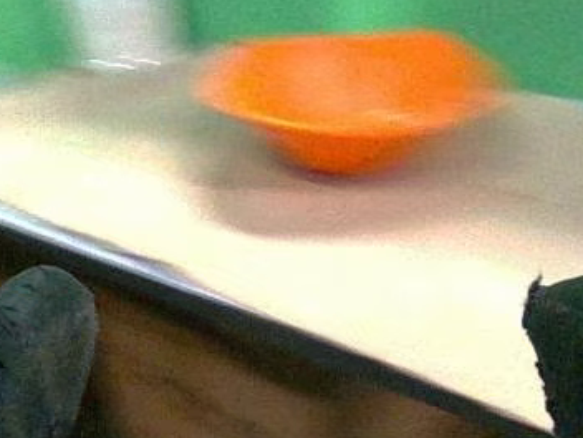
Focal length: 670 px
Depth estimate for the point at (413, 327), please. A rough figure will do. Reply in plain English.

The depth is 300 millimeters.

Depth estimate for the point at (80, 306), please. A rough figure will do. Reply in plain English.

The depth is 92 millimeters.

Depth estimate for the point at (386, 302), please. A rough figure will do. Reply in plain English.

The depth is 317 millimeters.

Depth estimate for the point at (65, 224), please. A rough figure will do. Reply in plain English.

The depth is 421 millimeters.

